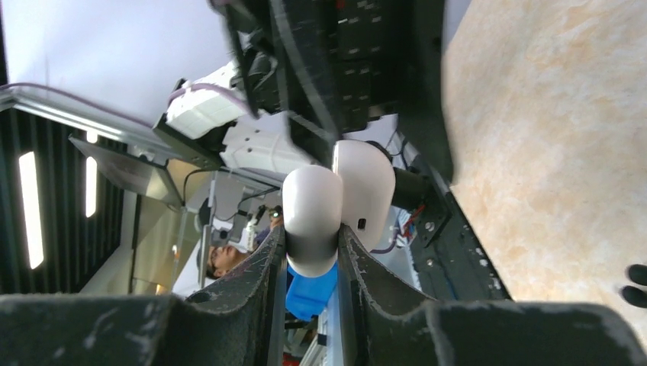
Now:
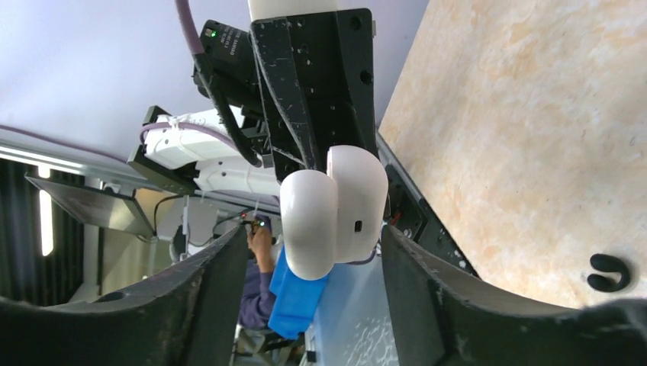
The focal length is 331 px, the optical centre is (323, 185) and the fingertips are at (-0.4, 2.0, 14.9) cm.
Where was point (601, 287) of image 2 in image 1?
[635, 302]
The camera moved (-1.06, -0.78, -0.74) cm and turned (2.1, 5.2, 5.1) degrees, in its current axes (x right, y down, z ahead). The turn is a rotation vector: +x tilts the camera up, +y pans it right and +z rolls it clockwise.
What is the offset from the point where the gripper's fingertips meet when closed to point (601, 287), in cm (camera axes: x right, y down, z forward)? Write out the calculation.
Same point in image 1: (635, 302)
Lens distortion: small
Corrected for the turn = (635, 302) rotated by (-2.1, -5.2, -5.1) degrees = (594, 281)
Disparity in x = 594 - 601 = -7 px, too small to triangulate
Depth ≈ 22.8 cm
Right of the camera ≈ 19.4 cm
Down from the camera ≈ 7.2 cm
From the fingertips = (right, down, depth) - fingertips = (19.4, 7.2, 22.8) - (-0.4, 2.0, 14.9) = (19.8, 5.2, 7.9) cm
Between the fingers? no
